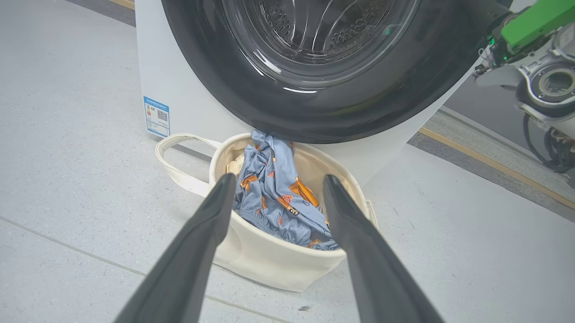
extra camera distance point (104, 97) compared to the washing machine door seen at (314, 116): 288 mm
extra camera distance point (95, 85) compared to point (41, 202): 297 mm
extra camera distance point (397, 212) compared to point (241, 74): 372 mm
